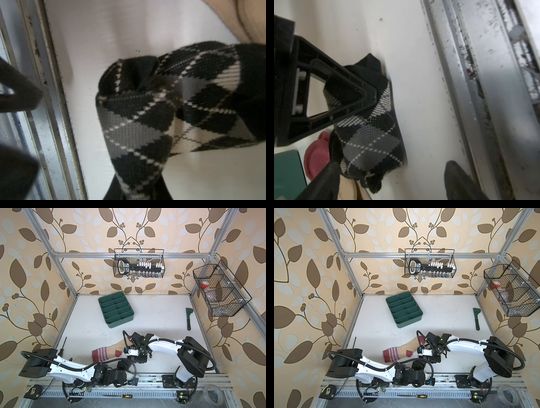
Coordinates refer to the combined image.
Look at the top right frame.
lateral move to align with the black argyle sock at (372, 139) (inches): 0.6 left
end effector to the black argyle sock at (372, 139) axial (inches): 1.4
